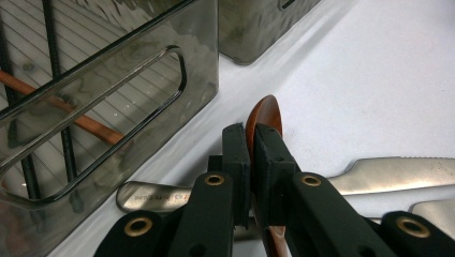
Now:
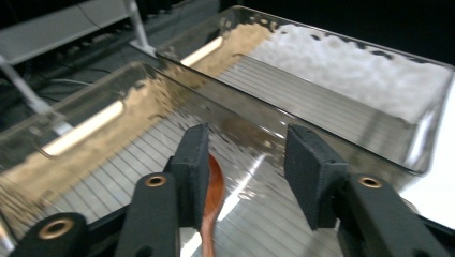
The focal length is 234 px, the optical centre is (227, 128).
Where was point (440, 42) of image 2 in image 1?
out of view
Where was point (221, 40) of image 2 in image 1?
out of view
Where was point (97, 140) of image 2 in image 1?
out of view
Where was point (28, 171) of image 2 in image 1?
out of view
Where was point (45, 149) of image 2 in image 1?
out of view
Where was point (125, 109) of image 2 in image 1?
out of view
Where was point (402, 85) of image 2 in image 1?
out of view
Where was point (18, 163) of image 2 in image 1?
out of view
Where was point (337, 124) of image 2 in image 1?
out of view
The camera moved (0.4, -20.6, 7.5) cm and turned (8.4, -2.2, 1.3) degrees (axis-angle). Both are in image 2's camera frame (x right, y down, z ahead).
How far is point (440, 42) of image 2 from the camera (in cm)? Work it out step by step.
Match in image 1: out of view, so can't triangulate
Depth ≈ 38.5 cm
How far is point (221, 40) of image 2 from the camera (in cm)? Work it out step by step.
Match in image 1: out of view, so can't triangulate
Depth ≈ 33.3 cm
